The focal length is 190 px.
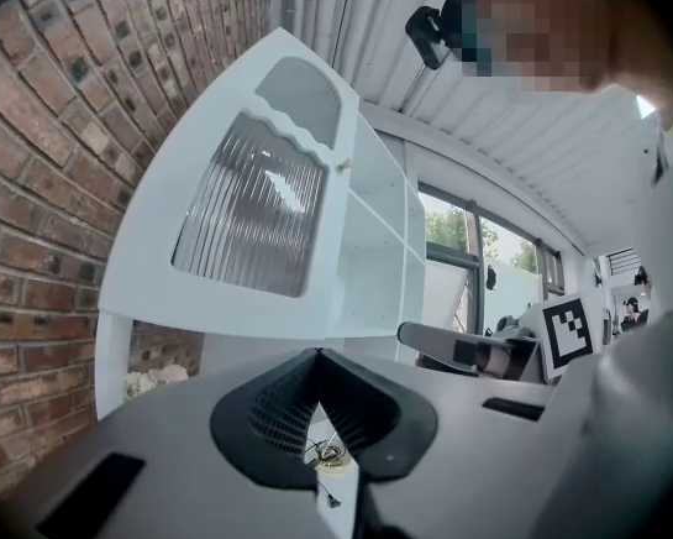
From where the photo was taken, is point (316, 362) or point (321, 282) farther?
point (321, 282)

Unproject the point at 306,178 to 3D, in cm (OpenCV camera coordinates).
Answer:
(-5.0, -15.5, 29.4)

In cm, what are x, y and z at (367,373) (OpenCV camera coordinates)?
(1.4, 4.8, 8.0)

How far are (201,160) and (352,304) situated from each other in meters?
0.672

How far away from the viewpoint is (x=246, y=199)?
8.73 inches

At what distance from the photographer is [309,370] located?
0.097 metres

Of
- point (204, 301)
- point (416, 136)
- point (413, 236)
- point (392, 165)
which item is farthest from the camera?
point (416, 136)

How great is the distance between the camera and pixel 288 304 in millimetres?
253

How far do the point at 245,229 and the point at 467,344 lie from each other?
272mm

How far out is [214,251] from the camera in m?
0.194

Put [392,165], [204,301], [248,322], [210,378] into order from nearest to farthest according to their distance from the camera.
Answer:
[210,378] → [204,301] → [248,322] → [392,165]

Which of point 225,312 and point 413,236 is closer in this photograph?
point 225,312

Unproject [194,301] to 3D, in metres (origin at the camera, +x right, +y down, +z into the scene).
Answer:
(-0.151, 0.037, 0.168)

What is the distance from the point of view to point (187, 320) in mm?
161

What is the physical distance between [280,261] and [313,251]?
5.5 centimetres

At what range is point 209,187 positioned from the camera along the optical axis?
0.183 metres

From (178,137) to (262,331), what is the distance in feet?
0.856

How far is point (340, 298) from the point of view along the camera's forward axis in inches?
29.55

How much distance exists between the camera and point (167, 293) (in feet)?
0.484

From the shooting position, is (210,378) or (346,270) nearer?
(210,378)

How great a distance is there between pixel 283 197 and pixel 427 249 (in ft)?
5.150

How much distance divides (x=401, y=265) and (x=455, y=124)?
1.620 m

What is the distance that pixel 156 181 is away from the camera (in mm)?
131
